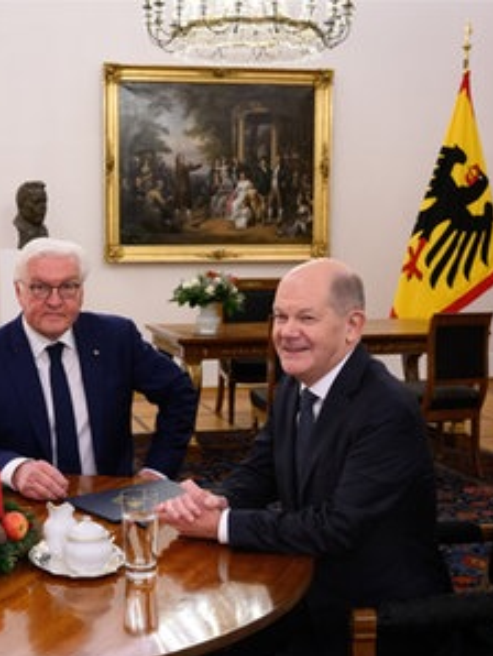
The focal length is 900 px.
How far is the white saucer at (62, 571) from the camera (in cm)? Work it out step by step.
Opposite edges: (28, 558), (124, 562)
Actual size ≈ 18.4 cm
Apparent size = √((124 − 28)² + (562 − 558)²) = 96 px
Distance = focal length × actual size ÷ apparent size = 900 × 18.4 ÷ 96 = 172.5 cm
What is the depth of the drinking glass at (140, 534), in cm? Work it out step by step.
Opposite edges: (139, 489), (141, 580)
Actual size ≈ 16.8 cm
Apparent size = √((141 − 139)² + (580 − 489)²) = 91 px
Distance = focal length × actual size ÷ apparent size = 900 × 16.8 ÷ 91 = 166.2 cm
